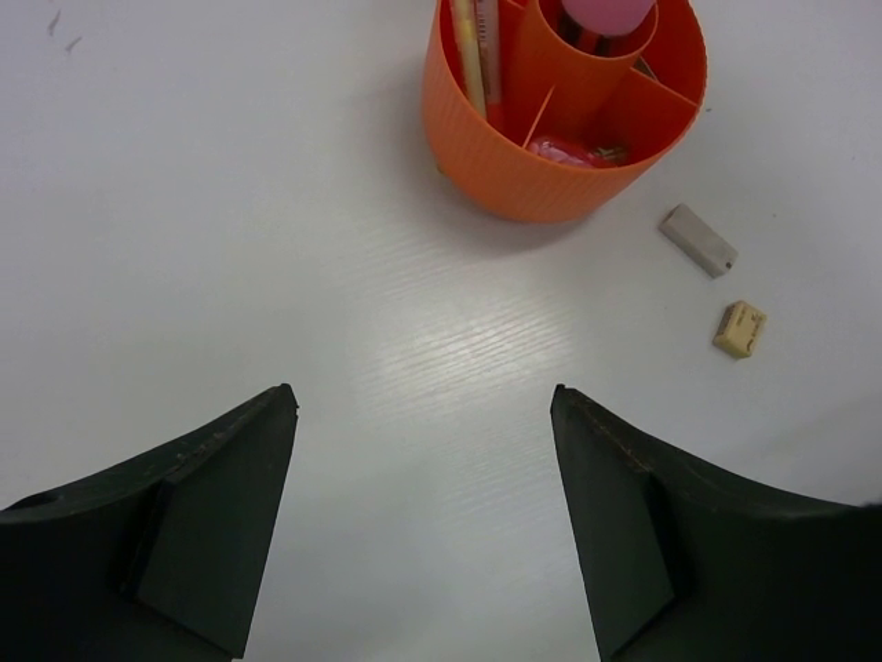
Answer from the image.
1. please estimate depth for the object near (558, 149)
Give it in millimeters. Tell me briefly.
Depth: 295 mm.
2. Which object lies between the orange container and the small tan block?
A small grey rectangular block lies between them.
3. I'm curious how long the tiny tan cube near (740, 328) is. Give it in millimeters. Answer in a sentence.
I'd guess 37 mm.
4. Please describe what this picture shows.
A gripper with two dark jaws is positioned above a pale surface on which there are an orange divided container holding various items and two small blocks.
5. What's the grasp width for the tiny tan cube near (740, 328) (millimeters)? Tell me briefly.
Approximately 26 mm.
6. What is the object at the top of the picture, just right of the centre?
It is an orange round container with divided compartments.
